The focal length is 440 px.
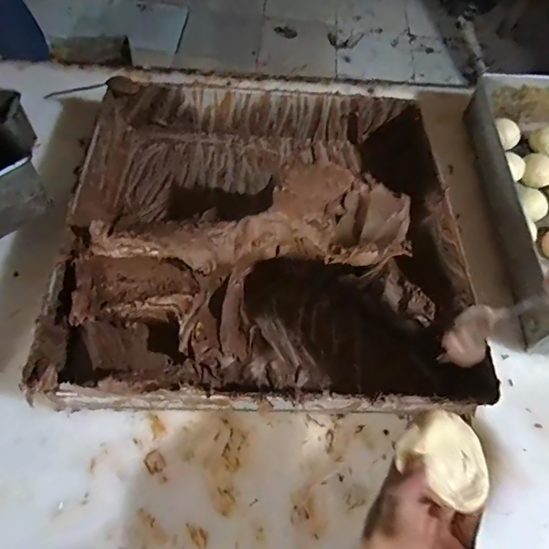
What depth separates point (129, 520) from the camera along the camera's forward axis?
1.258 ft

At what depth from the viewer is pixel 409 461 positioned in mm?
292

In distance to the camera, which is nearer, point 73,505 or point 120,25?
point 73,505

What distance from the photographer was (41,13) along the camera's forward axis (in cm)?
218.8

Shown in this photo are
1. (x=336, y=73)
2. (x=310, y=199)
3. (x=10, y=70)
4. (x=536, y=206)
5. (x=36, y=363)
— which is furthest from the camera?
(x=336, y=73)

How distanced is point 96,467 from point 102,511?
0.04m

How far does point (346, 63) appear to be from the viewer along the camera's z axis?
212.6cm

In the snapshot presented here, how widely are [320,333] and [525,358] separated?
22.8 cm

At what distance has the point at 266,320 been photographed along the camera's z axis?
0.49 meters

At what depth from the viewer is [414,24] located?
2.27m

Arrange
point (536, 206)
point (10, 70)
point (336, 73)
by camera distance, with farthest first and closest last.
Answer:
point (336, 73) > point (10, 70) > point (536, 206)

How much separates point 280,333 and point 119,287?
0.573 feet

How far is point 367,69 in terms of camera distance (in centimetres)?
214.2

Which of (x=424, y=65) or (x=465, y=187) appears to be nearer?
(x=465, y=187)

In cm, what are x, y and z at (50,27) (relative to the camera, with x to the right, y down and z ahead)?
(-113.0, -124.2, 223.1)

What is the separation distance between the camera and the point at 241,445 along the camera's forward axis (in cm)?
42.5

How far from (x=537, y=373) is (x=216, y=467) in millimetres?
355

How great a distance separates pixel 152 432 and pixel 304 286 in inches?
8.96

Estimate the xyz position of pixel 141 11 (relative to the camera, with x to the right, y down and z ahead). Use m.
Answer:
(-0.695, -1.373, 2.315)

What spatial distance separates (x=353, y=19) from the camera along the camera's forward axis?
7.275ft

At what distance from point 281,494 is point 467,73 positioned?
224.4 centimetres

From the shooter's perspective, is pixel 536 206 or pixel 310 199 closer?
pixel 310 199

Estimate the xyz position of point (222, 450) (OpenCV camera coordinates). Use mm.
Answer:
(-49, 167, 419)
